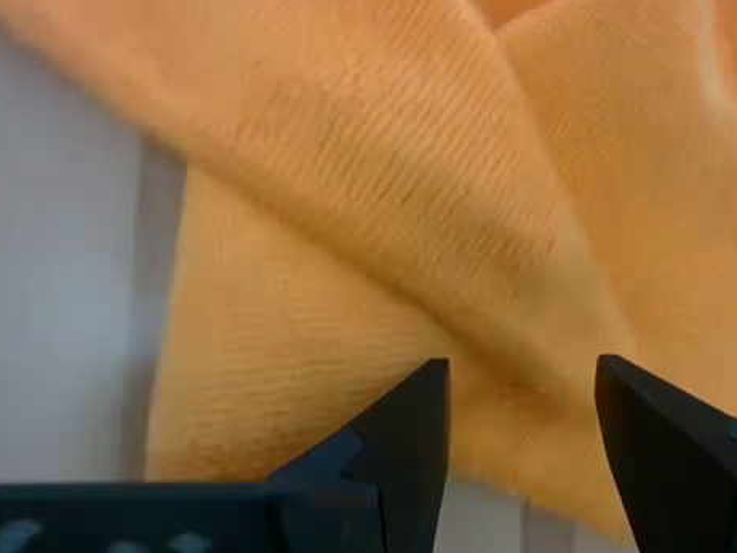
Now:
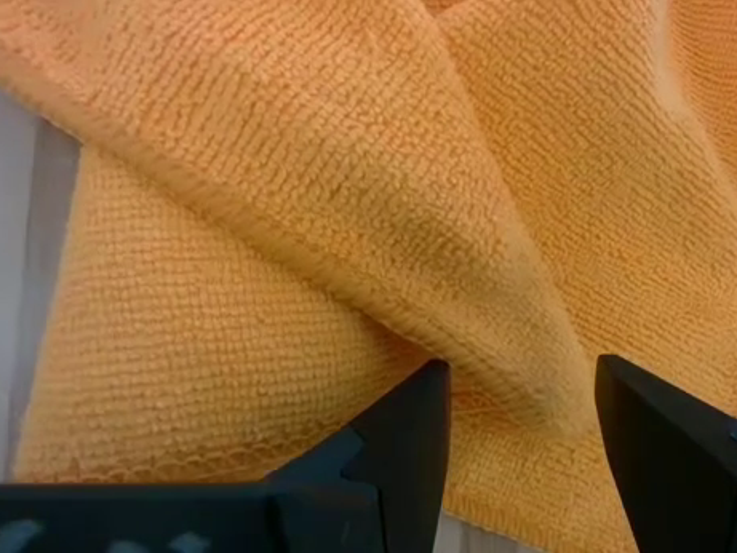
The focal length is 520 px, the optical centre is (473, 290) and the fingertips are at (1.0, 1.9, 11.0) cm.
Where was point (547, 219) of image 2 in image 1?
[600, 217]
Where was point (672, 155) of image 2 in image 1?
[719, 151]
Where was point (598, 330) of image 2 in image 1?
[649, 323]
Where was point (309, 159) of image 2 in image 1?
[383, 169]
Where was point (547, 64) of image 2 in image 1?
[601, 70]
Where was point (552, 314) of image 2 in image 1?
[602, 308]
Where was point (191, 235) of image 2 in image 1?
[282, 242]
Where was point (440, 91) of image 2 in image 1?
[500, 101]
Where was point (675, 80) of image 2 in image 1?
[722, 78]
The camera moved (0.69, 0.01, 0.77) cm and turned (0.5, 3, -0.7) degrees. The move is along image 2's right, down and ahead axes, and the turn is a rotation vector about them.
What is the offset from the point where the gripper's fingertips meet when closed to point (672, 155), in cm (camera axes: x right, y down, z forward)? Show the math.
Same point in image 1: (719, 151)
Lens distortion: small
Corrected for the turn = (719, 151) rotated by (-0.5, -3, 0.7) degrees = (688, 162)
Disparity in x = 688 - 672 = 16 px
Pixels from centre = 688 - 473 = 215 px
Depth = (focal length * move right - pixels from centre * move ahead) / disparity = (520 * 0.69 - 215 * 0.77) / 16 = (358.8 - 165.55) / 16 = 193.25 / 16 = 12.1 cm
Right of the camera = (x - centre x) * depth / focal length = (672 - 473) * 12.1 / 520 = 4.6 cm
Down from the camera = (y - centre y) * depth / focal length = (155 - 290) * 12.1 / 520 = -3.1 cm
From the fingertips = (right, down, depth) - fingertips = (4.6, -3.1, 12.1) - (1.0, 1.9, 11.0) = (3.6, -5.0, 1.1) cm
Would the fingertips close on that exact spot? no
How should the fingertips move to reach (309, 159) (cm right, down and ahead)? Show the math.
Same point in image 1: (383, 169)
Lens distortion: small
Corrected for the turn = (383, 169) rotated by (-0.5, -3, 0.7) degrees = (356, 171)
Disparity in x = 356 - 309 = 47 px
Pixels from centre = 356 - 473 = -117 px
Depth = (focal length * move right - pixels from centre * move ahead) / disparity = (520 * 0.69 - (-117) * 0.77) / 47 = (358.8 - (-90.09)) / 47 = 448.89 / 47 = 9.6 cm
Right of the camera = (x - centre x) * depth / focal length = (309 - 473) * 9.6 / 520 = -3.0 cm
Down from the camera = (y - centre y) * depth / focal length = (159 - 290) * 9.6 / 520 = -2.4 cm
From the fingertips = (right, down, depth) - fingertips = (-3.0, -2.4, 9.6) - (1.0, 1.9, 11.0) = (-4.0, -4.3, -1.4) cm
Would the fingertips close on that exact spot? no
